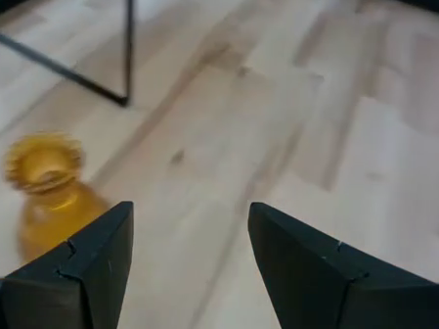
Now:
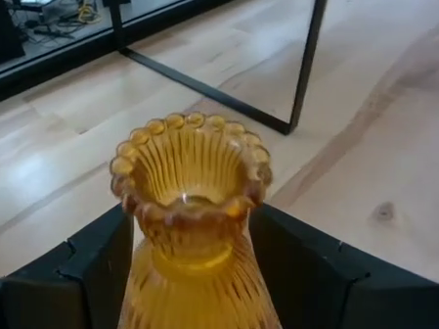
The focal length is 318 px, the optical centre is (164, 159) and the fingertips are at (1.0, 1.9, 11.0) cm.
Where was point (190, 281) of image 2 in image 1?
[61, 215]
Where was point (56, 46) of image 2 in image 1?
out of view
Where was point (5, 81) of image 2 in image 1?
out of view
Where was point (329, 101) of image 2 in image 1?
[154, 78]
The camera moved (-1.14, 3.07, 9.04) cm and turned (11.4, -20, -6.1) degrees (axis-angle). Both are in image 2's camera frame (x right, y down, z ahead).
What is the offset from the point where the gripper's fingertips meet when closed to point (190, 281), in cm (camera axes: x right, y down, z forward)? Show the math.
Match in image 1: (61, 215)
Lens distortion: small, but there's too little parallax to triangulate reliably
Estimated depth ≈ 11.4 cm
Right of the camera = (x - centre x) * depth / focal length = (190 - 164) * 11.4 / 318 = 0.9 cm
Down from the camera = (y - centre y) * depth / focal length = (281 - 159) * 11.4 / 318 = 4.4 cm
Offset = (right, down, depth) - fingertips = (0.9, 4.4, 11.4) - (1.0, 1.9, 11.0) = (-0.1, 2.5, 0.4) cm
Would the fingertips close on that exact spot? no
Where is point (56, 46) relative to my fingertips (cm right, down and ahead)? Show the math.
Match in image 1: out of view, so can't triangulate
Estimated depth ≈ 31.3 cm
Right of the camera = (x - centre x) * depth / focal length = (56 - 164) * 31.3 / 318 = -10.6 cm
Down from the camera = (y - centre y) * depth / focal length = (46 - 159) * 31.3 / 318 = -11.1 cm
Offset = (right, down, depth) - fingertips = (-10.6, -11.1, 31.3) - (1.0, 1.9, 11.0) = (-11.6, -13.0, 20.3) cm
Would the fingertips close on that exact spot? no
